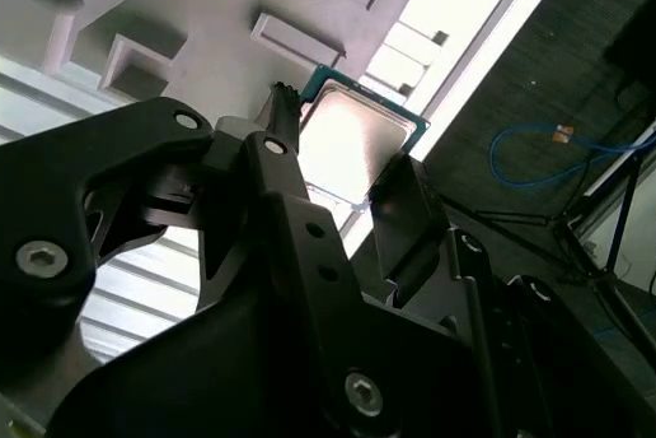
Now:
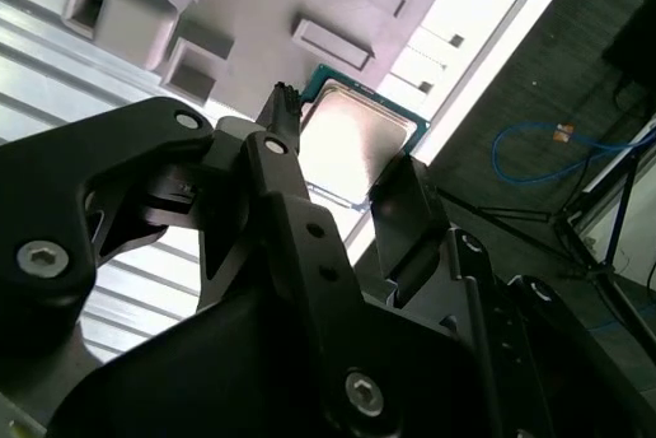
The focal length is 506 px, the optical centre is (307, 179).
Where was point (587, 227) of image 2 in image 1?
[588, 231]
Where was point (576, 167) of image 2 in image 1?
[576, 169]
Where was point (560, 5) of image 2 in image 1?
[559, 2]
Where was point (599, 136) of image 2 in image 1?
[600, 138]
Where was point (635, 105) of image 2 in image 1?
[637, 105]
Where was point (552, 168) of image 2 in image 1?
[551, 170]
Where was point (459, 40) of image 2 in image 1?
[443, 37]
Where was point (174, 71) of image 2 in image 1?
[115, 73]
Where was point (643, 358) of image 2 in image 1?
[645, 364]
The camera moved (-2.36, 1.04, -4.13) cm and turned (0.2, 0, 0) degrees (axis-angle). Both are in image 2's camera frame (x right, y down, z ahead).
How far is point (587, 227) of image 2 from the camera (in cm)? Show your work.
In image 1: (588, 231)
Lens distortion: small
With the camera's turn undone = (588, 231) rotated by (-0.2, 0, 0) degrees = (588, 233)
Shift in y = 233 - 227 = 6 px, too small to triangulate
Depth by eye ≈ 132.6 cm
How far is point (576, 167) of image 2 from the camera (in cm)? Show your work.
In image 1: (576, 169)
Lens distortion: small
With the camera's turn undone = (576, 169) rotated by (-0.2, 0, 0) degrees = (576, 171)
Shift in y = 171 - 167 = 4 px, too small to triangulate
Depth by eye ≈ 139.4 cm
